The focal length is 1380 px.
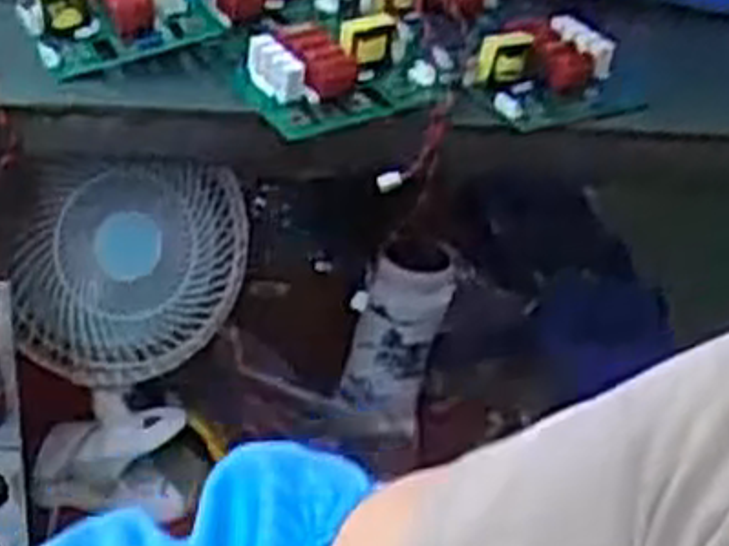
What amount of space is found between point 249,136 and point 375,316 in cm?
35.0

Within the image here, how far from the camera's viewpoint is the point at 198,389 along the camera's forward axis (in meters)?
1.162

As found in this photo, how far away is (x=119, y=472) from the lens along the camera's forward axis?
112.5cm

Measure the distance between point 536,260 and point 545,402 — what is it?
15.9 centimetres

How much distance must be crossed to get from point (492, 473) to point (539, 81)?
0.664 m

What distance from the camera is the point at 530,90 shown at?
986 mm

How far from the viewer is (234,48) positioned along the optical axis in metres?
0.942

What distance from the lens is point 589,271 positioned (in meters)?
1.493

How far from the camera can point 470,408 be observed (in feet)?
4.432

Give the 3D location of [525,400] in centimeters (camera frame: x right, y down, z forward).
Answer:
(14.7, 12.4, 137.2)

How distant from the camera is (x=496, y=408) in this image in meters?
1.361

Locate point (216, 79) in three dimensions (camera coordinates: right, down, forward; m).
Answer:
(-0.098, -0.126, 0.918)

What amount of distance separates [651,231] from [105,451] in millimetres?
448

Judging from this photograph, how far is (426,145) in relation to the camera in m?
0.952

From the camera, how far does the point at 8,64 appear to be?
0.882m

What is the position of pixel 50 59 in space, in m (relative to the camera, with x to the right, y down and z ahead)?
(-0.204, -0.141, 0.896)

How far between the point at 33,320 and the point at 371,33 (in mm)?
321
